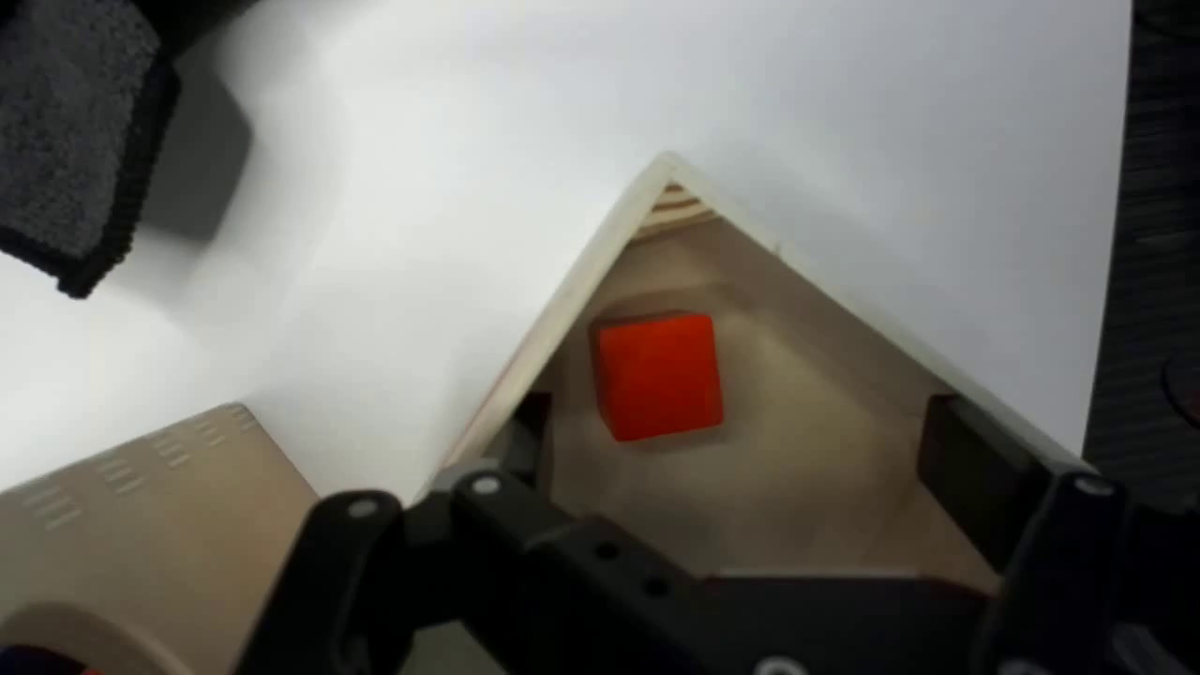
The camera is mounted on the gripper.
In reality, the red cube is 0.033 metres wide.
